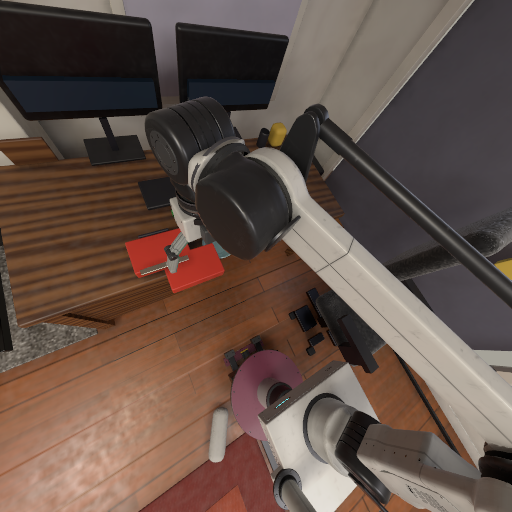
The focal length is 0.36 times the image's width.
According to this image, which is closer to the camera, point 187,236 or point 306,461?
point 187,236

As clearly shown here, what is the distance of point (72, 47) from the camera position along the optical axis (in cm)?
65.6

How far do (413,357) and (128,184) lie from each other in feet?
3.88

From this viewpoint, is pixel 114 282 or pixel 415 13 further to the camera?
pixel 415 13

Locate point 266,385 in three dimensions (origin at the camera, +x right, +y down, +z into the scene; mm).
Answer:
(60, 736, 1171)

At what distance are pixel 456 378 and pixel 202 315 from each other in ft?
5.00

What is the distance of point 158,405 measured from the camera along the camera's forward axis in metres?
1.30

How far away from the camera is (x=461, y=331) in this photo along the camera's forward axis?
1.60m

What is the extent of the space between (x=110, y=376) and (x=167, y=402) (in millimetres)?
390

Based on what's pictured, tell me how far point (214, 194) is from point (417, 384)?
2447 mm

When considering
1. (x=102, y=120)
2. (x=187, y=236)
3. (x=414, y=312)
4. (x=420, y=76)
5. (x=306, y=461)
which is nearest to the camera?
(x=414, y=312)

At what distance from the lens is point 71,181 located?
0.92 metres

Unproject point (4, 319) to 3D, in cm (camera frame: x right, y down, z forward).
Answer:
(-138.3, 34.9, 113.4)

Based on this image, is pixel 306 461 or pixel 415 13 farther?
pixel 415 13

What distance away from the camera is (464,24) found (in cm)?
112.1

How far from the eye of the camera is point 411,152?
151.2cm

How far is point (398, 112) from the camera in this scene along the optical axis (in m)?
1.50

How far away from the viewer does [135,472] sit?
1163 mm

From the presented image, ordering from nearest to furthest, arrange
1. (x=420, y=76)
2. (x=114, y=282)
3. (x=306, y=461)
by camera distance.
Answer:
(x=306, y=461) → (x=114, y=282) → (x=420, y=76)

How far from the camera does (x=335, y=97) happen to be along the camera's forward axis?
1.75 meters

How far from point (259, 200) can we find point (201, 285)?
1551mm

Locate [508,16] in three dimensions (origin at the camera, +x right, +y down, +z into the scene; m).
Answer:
(1.225, -1.161, 1.000)

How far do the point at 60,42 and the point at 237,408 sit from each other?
170.6 cm
